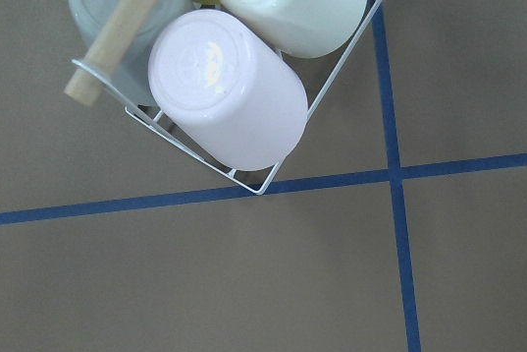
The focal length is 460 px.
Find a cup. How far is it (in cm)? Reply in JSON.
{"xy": [221, 84], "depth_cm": 22.1}
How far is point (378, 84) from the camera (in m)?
0.376
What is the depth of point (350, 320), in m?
0.372
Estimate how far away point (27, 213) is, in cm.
39.9
